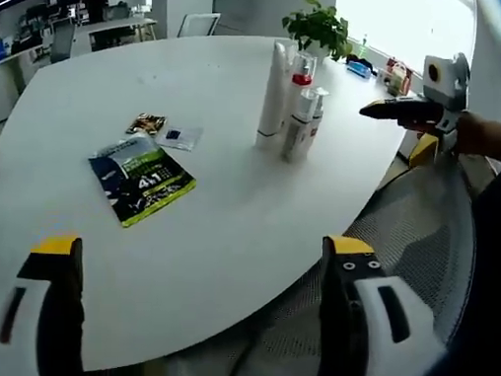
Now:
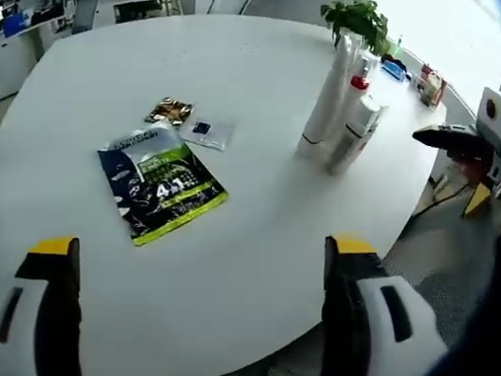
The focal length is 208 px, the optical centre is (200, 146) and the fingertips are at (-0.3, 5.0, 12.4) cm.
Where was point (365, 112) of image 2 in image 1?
[305, 101]
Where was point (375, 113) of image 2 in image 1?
[314, 101]
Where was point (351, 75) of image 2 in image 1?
[291, 74]
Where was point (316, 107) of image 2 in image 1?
[264, 105]
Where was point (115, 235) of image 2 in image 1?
[107, 221]
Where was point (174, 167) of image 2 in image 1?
[152, 165]
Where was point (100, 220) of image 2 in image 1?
[93, 212]
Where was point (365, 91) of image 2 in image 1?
[307, 86]
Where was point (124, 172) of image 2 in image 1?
[112, 172]
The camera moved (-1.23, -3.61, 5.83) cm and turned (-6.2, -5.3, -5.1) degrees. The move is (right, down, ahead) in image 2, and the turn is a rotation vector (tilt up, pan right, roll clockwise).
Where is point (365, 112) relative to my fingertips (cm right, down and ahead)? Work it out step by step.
Same point in image 1: (305, 101)
Lens distortion: too large to triangulate
Depth: about 18.0 cm
Right of the camera: about 18.9 cm
Down from the camera: about -3.9 cm
Offset = (right, down, depth) - fingertips = (18.9, -3.9, 18.0) - (-0.3, 5.0, 12.4) = (19.2, -8.9, 5.6) cm
Is that point where the fingertips would close? no
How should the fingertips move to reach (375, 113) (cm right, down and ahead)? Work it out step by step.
Same point in image 1: (314, 101)
Lens distortion: too large to triangulate
Depth: about 17.7 cm
Right of the camera: about 20.5 cm
Down from the camera: about -3.7 cm
Offset = (right, down, depth) - fingertips = (20.5, -3.7, 17.7) - (-0.3, 5.0, 12.4) = (20.8, -8.7, 5.3) cm
Is that point where the fingertips would close? no
